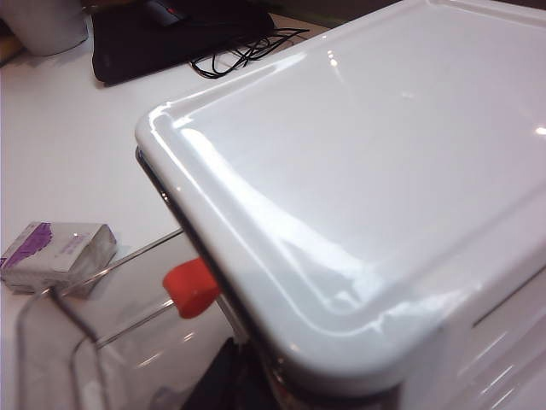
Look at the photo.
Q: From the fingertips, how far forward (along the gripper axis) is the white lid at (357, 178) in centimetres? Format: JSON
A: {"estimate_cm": 3.3}
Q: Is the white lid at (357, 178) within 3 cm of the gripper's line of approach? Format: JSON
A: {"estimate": false}
